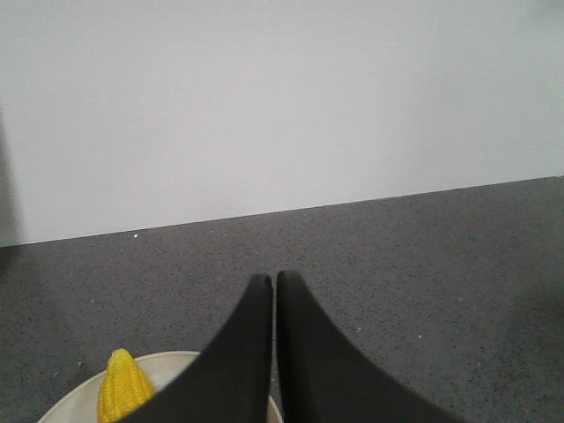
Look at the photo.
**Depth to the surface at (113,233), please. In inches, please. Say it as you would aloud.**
Twenty-five inches

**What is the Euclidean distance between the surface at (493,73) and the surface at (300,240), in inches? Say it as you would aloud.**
Fifteen inches

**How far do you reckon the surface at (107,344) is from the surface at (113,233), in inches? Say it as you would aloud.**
Nine inches

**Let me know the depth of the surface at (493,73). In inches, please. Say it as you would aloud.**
Twenty-five inches

